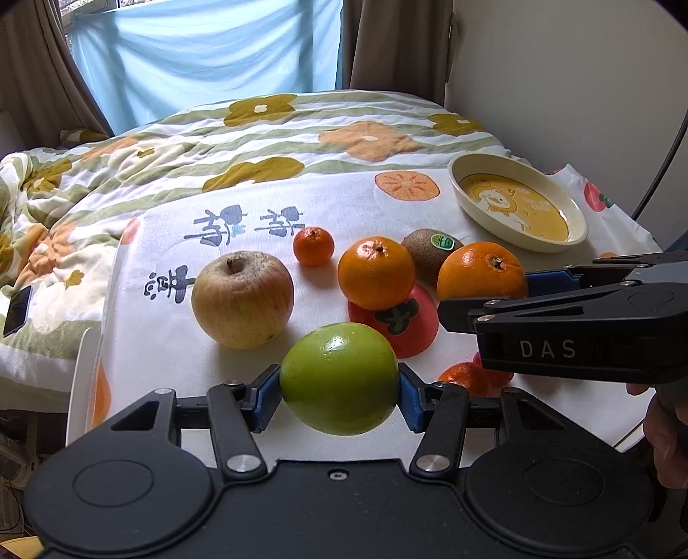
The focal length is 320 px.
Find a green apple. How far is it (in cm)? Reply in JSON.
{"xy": [340, 373], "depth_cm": 11.9}
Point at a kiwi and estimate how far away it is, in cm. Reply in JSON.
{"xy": [428, 247], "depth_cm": 26.5}
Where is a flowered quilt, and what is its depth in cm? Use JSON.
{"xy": [70, 204], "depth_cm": 68.8}
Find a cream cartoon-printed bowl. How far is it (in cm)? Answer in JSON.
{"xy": [517, 202], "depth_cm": 37.2}
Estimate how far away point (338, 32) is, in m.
1.15
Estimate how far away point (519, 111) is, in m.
0.94
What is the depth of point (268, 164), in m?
0.75
